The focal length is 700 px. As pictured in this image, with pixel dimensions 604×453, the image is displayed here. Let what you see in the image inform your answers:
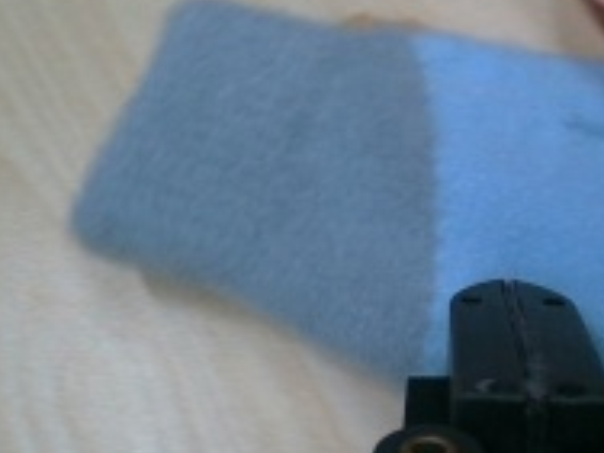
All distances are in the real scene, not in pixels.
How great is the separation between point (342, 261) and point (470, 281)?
23 millimetres

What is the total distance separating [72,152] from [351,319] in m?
0.073

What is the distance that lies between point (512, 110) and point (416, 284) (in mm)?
36

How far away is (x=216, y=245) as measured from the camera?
13.2 cm

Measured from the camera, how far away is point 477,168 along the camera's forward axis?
10.6 centimetres

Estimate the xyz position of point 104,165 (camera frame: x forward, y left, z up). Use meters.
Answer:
(0.148, 0.037, 0.011)

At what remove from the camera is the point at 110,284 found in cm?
13.7

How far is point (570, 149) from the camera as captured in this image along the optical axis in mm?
106

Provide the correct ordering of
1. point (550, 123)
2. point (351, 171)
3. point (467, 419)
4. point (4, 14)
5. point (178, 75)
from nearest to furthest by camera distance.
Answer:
point (467, 419), point (550, 123), point (351, 171), point (178, 75), point (4, 14)

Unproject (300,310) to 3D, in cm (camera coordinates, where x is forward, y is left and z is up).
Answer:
(12.3, 0.0, -1.5)

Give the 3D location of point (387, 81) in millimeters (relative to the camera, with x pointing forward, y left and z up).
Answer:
(138, -17, 28)

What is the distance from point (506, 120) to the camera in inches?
4.40

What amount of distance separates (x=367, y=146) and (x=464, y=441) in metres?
0.075

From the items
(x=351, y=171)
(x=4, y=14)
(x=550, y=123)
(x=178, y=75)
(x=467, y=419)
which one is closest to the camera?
(x=467, y=419)

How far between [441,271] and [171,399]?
54 millimetres

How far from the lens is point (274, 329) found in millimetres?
124

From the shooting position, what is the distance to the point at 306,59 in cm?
14.6

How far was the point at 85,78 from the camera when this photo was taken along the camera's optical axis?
162mm

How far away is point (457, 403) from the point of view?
71 mm

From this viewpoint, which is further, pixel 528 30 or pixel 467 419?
pixel 528 30

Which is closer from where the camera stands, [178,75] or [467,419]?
[467,419]

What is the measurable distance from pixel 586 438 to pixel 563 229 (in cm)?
3.7

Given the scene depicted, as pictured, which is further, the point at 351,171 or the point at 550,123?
the point at 351,171
